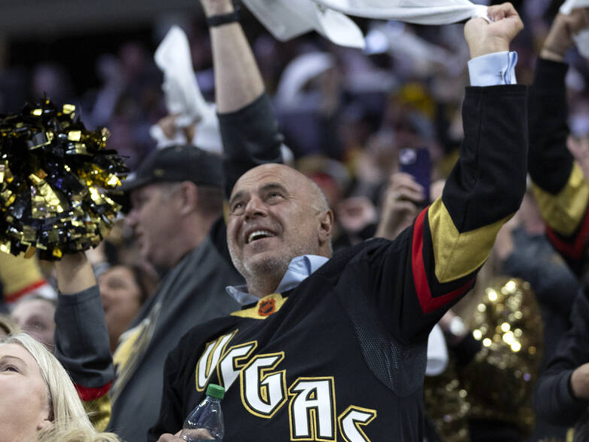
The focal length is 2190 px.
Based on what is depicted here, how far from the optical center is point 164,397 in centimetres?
665

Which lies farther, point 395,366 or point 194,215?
point 194,215

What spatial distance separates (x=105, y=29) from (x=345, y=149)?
45.9ft

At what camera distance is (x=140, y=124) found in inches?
911

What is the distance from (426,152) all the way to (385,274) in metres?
2.31

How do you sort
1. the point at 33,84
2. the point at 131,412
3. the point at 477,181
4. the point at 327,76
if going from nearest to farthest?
1. the point at 477,181
2. the point at 131,412
3. the point at 327,76
4. the point at 33,84

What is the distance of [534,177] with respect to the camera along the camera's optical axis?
8333mm

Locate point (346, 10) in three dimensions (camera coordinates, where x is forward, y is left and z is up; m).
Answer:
(6.86, -0.16, 0.66)

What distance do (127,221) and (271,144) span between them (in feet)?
5.12

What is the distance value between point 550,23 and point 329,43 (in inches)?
193

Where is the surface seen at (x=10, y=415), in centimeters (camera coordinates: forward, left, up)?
(538, 70, -48)

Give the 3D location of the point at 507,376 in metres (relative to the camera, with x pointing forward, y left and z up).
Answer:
(8.62, -0.83, -0.61)

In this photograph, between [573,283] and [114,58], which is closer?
[573,283]

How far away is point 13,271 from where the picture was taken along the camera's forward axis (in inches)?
435

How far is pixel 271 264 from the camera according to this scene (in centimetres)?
669

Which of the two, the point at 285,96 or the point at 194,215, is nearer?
the point at 194,215

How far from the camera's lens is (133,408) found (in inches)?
303

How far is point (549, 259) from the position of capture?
956 cm

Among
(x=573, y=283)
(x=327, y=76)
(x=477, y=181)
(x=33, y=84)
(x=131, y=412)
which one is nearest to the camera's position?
(x=477, y=181)

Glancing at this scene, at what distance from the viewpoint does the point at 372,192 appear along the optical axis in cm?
1402

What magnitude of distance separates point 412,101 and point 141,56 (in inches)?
382

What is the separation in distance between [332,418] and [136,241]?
14.9 ft

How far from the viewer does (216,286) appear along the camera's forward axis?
26.7 feet
